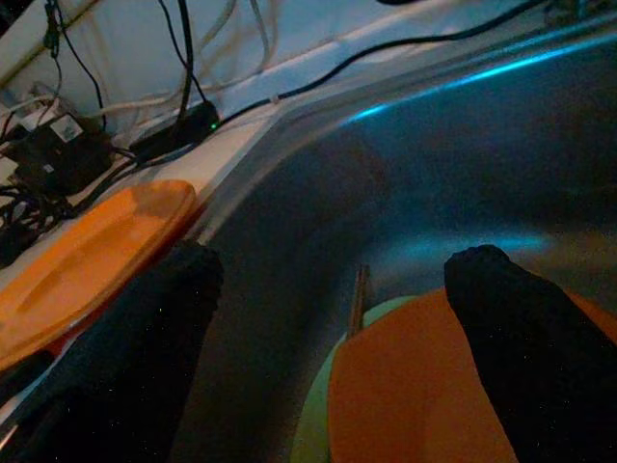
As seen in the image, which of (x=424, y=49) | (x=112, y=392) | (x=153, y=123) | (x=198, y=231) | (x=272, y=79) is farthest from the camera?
(x=153, y=123)

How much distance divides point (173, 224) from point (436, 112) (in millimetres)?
219

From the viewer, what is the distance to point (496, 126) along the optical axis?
287 millimetres

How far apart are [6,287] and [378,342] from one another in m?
0.352

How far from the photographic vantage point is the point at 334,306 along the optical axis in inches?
14.17

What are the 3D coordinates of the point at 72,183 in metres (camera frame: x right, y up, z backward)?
(-0.375, 0.067, -0.607)

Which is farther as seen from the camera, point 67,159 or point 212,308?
point 67,159

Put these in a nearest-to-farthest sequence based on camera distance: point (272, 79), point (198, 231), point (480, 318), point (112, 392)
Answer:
point (112, 392) → point (480, 318) → point (198, 231) → point (272, 79)

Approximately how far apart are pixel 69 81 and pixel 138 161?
0.207 m

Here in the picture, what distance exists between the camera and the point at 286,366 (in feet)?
1.036

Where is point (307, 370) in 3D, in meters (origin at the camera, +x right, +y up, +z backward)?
(-0.002, -0.123, -0.325)

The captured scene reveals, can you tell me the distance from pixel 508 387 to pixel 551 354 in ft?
0.046

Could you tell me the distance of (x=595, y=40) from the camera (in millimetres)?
238

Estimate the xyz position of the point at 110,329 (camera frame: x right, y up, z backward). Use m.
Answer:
(-0.034, -0.018, -0.065)

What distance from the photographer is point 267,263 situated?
31.8cm

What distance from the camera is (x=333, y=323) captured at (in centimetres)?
35.3

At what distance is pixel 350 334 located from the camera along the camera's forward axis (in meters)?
0.334

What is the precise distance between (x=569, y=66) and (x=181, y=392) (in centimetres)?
29.4

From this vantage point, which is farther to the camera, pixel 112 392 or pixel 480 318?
pixel 480 318

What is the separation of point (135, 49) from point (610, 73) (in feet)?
1.661

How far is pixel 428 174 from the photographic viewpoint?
333 mm

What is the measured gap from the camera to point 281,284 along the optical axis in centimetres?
32.7

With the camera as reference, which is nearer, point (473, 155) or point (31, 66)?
point (473, 155)
